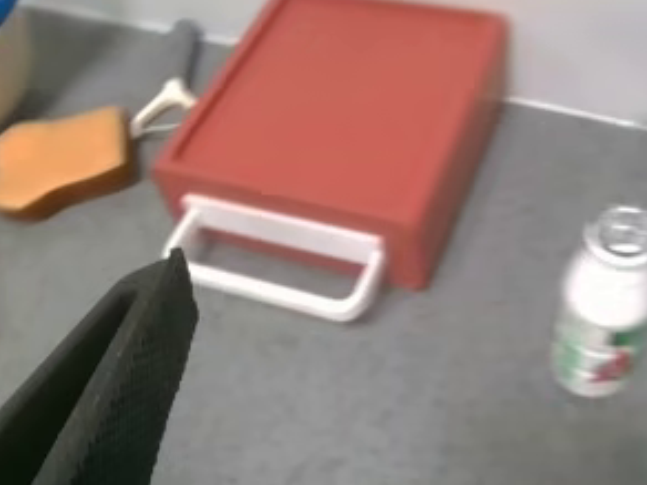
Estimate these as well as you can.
Q: open gripper how much for the handle at 209,213? Tell me briefly.
A: roughly 6.1 centimeters
Q: Tell me the distance from the camera to the handle at 209,213. Tell me briefly.
A: Maybe 50.5 centimeters.
